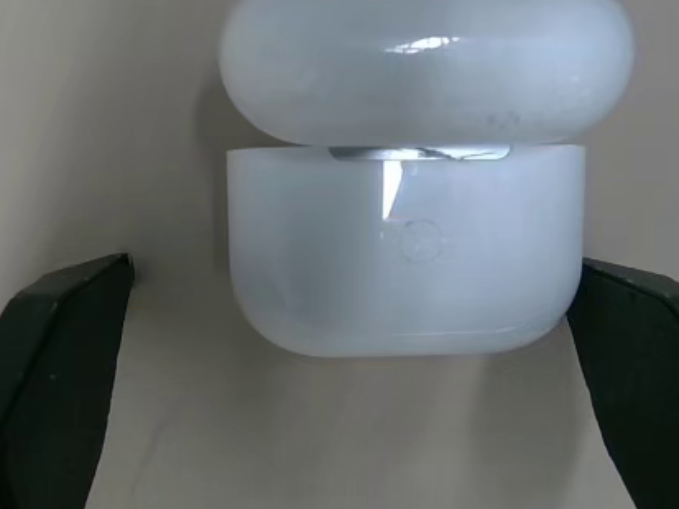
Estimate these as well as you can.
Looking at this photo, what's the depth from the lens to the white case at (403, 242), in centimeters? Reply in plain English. Looking through the camera, the white case at (403, 242) is about 8.2 centimeters away.
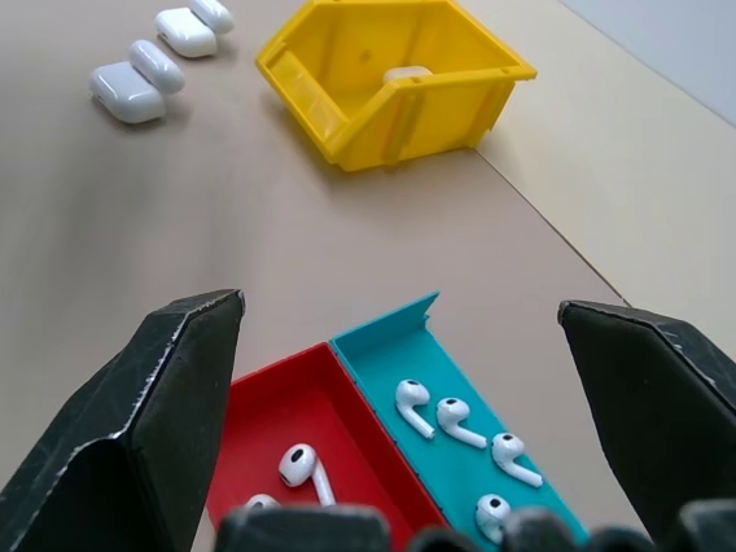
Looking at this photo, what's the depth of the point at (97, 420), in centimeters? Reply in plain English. Looking through the camera, the point at (97, 420) is about 5.7 centimeters away.
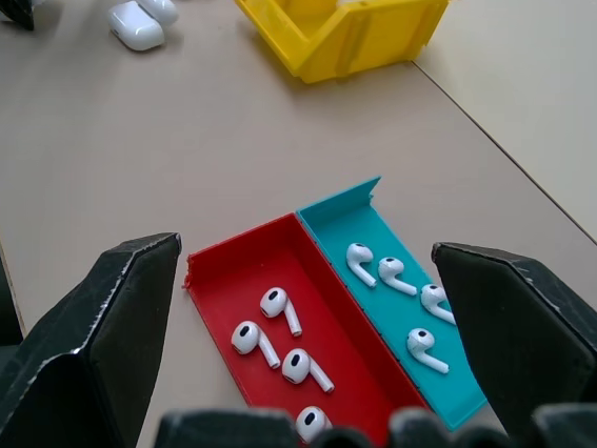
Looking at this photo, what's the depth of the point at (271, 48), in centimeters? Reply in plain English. Looking through the camera, the point at (271, 48) is about 39.0 centimeters away.
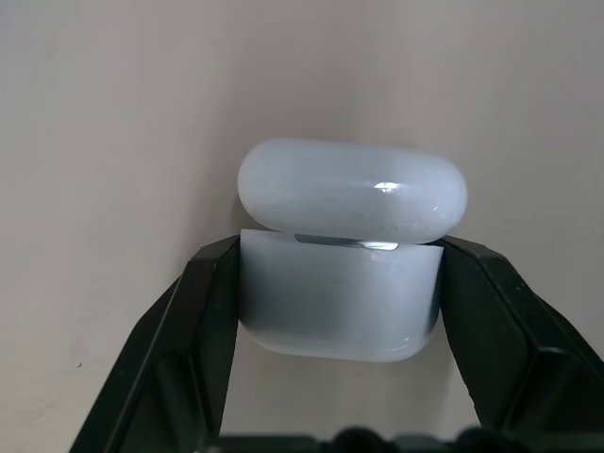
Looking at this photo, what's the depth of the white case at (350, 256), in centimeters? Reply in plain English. Looking through the camera, the white case at (350, 256) is about 8.1 centimeters away.
